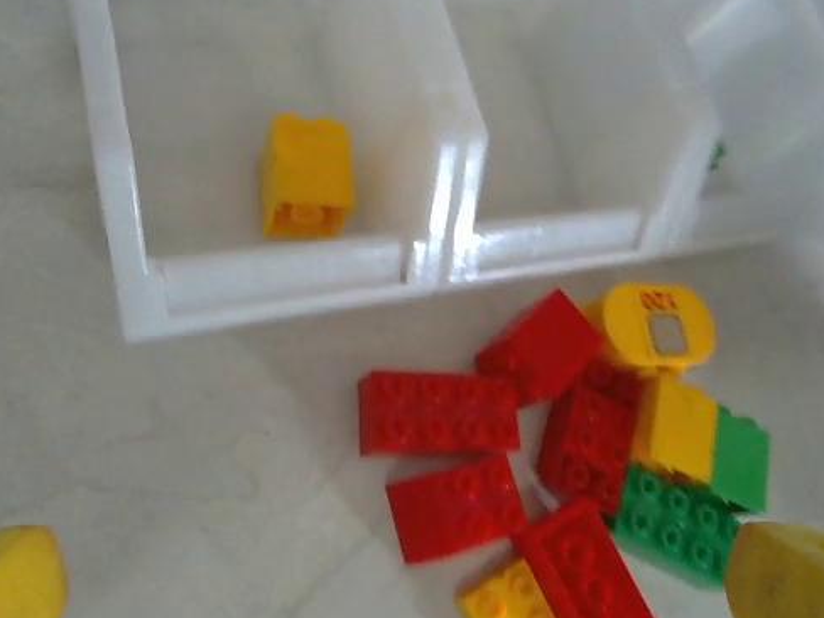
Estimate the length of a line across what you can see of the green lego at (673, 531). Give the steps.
True span ~ 3.6 cm
Endpoints: (662, 565), (690, 487)
Span in pixels = sqrt((690 - 662)**2 + (565 - 487)**2) = 83 px
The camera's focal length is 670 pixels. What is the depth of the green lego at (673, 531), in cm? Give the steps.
Depth = focal length * true span / span in pixels = 670 * 3.6 / 83 = 29.1 cm
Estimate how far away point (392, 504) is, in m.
0.263
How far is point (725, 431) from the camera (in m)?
0.295
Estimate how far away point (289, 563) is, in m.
0.245
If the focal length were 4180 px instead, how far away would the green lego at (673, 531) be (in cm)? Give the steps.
Depth = focal length * true span / span in pixels = 4180 * 3.6 / 83 = 181.3 cm
